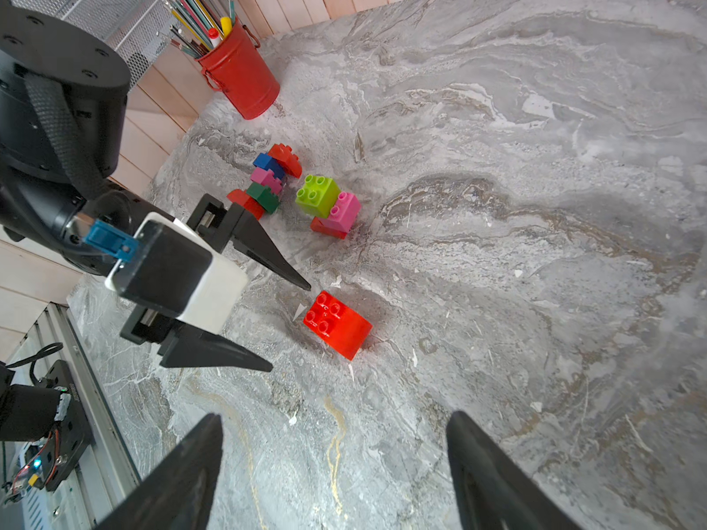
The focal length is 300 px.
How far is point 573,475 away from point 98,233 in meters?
0.270

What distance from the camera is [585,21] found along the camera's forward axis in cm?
31.1

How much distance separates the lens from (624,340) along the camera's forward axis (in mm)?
195

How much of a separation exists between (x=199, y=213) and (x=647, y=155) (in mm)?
330

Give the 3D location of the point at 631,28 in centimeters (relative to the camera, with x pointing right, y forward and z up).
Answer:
(25.4, 28.6, 20.3)

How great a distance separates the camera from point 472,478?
8.3 cm

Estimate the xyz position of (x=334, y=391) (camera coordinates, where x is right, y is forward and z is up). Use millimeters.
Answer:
(-18, 256, -102)

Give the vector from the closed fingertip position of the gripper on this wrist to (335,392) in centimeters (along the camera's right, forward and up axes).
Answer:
(-1.2, 16.0, -5.3)

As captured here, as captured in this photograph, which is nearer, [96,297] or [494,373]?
[494,373]

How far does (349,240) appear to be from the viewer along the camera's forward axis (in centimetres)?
32.1

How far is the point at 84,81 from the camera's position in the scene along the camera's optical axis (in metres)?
0.137

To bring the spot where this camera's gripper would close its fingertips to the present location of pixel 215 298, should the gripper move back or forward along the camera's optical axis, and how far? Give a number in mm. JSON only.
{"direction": "forward", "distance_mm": 44}

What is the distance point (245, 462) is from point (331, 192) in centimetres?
24.5

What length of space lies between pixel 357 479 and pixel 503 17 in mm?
485

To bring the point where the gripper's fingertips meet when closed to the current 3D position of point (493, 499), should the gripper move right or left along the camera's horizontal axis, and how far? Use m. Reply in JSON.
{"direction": "right", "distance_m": 0.038}

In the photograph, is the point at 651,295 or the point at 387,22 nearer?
the point at 651,295

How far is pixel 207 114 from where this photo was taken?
66.0 centimetres

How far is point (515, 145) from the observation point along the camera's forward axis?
285mm

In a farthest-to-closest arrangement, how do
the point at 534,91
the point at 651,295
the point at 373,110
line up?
the point at 373,110, the point at 534,91, the point at 651,295

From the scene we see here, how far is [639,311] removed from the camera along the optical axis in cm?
19.8

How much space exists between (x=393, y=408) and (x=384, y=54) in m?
0.455

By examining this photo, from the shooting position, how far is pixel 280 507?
0.770ft

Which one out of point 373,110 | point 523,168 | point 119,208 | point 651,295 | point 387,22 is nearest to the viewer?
point 119,208

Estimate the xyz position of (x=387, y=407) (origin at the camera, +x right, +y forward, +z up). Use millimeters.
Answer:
(25, 233, -103)

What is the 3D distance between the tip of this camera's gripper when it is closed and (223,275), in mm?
85

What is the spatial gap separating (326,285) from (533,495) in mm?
255

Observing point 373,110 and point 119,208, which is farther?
point 373,110
